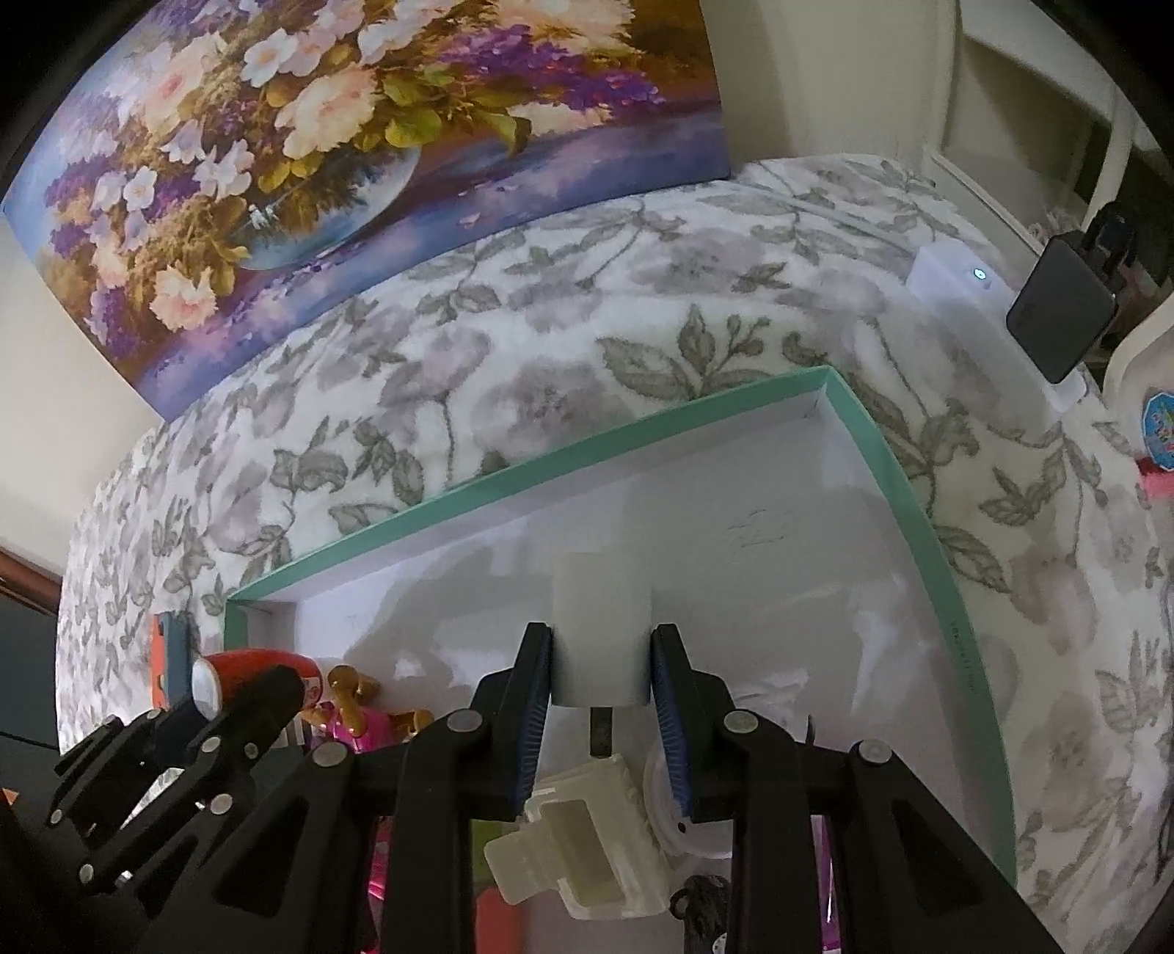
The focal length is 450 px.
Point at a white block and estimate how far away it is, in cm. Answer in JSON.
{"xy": [600, 632], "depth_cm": 11.1}
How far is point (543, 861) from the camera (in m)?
0.11
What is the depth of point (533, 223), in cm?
26.4
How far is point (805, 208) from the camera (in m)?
0.22
